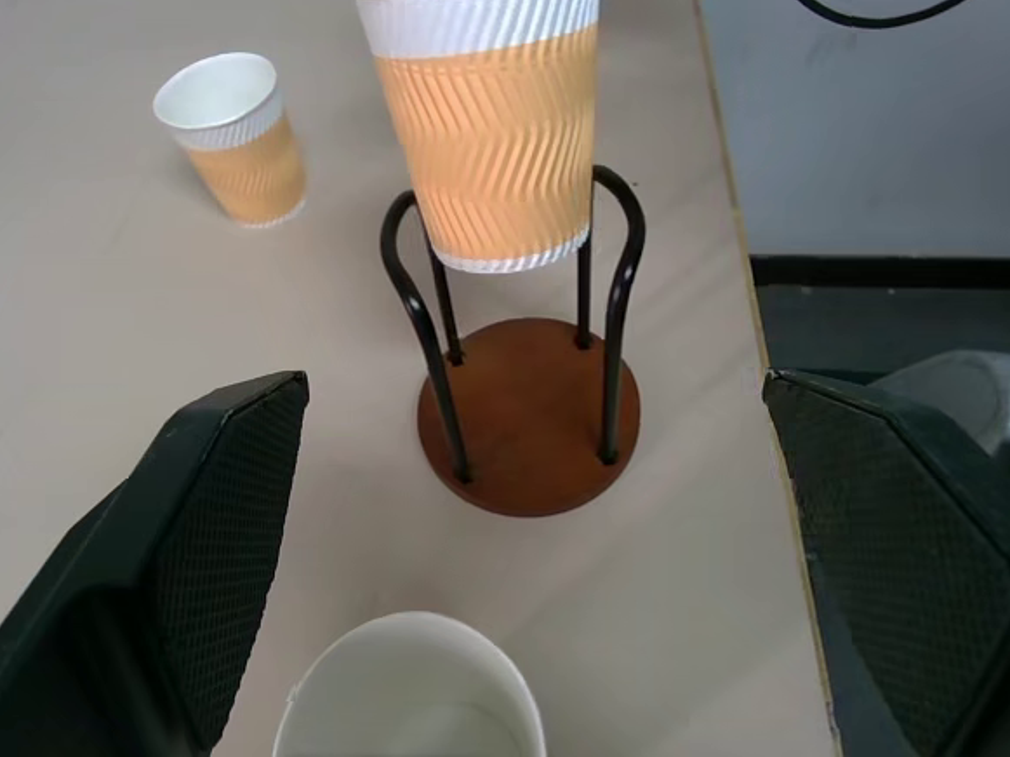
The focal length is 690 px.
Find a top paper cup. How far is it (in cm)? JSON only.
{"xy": [484, 35], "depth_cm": 17.5}
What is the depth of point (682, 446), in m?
0.30
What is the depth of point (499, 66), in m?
0.18
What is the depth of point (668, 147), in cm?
41.7
